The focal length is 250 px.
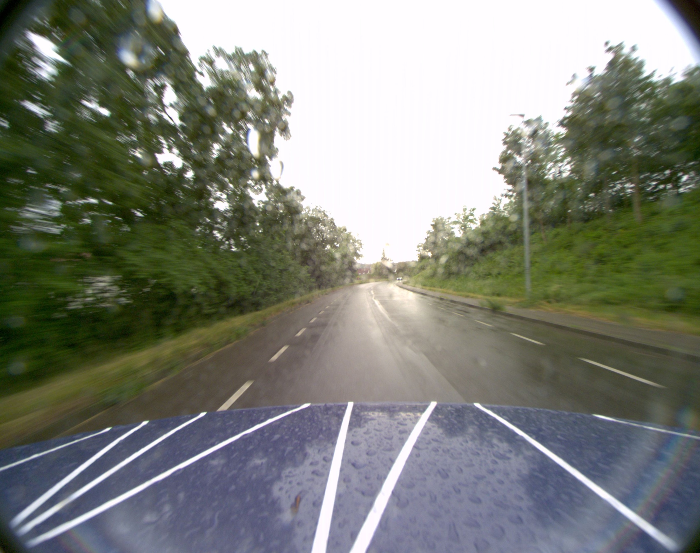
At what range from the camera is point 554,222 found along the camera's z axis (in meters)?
22.5

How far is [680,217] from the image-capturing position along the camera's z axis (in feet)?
32.5

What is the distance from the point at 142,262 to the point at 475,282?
20.8 m

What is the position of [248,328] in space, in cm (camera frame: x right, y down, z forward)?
(-304, 145, 726)

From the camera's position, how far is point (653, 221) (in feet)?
37.1

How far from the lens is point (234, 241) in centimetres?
1274

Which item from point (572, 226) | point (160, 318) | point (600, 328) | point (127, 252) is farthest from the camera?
point (572, 226)

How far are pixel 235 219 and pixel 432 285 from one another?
24.7 meters

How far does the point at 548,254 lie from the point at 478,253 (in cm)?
882

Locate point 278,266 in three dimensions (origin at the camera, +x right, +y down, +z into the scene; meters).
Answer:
(-3.84, -0.64, 12.92)

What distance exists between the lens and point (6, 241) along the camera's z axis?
3.28 metres

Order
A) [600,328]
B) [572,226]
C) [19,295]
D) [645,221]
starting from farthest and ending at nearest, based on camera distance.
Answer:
[572,226], [645,221], [600,328], [19,295]

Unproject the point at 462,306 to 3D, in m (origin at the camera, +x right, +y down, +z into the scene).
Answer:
(5.85, 1.44, 12.97)

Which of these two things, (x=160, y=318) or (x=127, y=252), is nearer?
(x=127, y=252)

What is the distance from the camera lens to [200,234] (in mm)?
10556

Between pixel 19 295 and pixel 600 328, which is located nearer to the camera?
pixel 19 295

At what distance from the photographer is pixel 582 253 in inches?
473

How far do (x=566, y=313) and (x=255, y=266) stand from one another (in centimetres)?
1168

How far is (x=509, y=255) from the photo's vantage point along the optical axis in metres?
19.3

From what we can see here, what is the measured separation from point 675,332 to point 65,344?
499 inches

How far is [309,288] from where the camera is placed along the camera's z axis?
25.2 metres

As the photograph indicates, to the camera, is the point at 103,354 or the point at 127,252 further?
the point at 127,252

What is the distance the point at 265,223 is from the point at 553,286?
14037 millimetres
